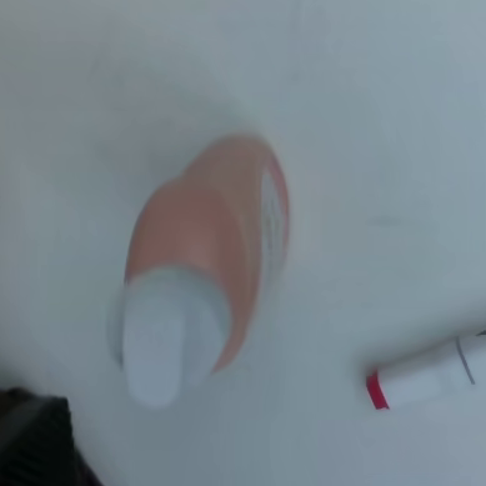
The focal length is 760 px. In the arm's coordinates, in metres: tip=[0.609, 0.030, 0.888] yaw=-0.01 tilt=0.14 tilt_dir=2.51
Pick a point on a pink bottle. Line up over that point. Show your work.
Pink bottle: pixel (208, 245)
Where the gripper would land: (351, 187)
Error right in the image ≈ -0.030 m
Error up in the image ≈ 0.010 m (as if seen from straight overhead; perspective puts the point's pixel below the landing spot)
Image right, in the arm's axes = (cos(yaw), sin(yaw)) = (cos(-0.01), sin(-0.01)) = (1.000, -0.010)
Image up, in the arm's axes = (-sin(yaw), cos(yaw)) = (0.010, 1.000)
Move = error right × image right + error up × image up = -0.030 × (1.000, -0.010) + 0.010 × (0.010, 1.000) = (-0.030, 0.010) m
Goal = tip + move = (0.609, 0.030) + (-0.030, 0.010) = (0.579, 0.040) m
Distance to move = √((-0.030)² + 0.010²) = 0.032 m
Lined up before the move (within 0.02 m)? 0.032 ≥ 0.02, so no
